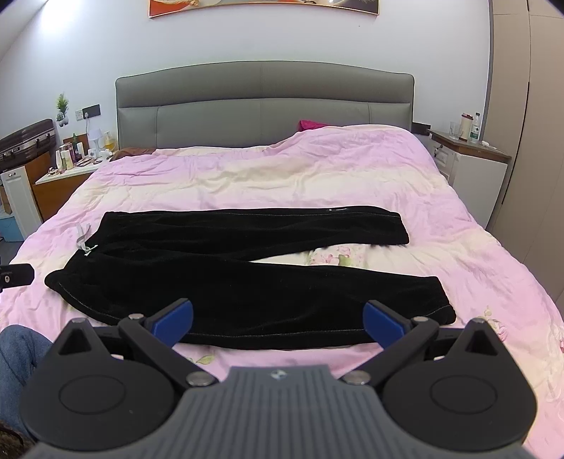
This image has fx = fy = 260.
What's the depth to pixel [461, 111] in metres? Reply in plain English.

From the viewpoint of this photo, pixel [461, 111] is 1.56 m away.

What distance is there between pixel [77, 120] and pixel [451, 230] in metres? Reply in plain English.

Measured in 3D, the distance from pixel [77, 120] to pixel [451, 230] is 2.25 m.

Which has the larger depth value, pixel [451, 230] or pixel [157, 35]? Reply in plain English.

In this photo, of pixel [451, 230] and pixel [157, 35], the more distant one is pixel [157, 35].

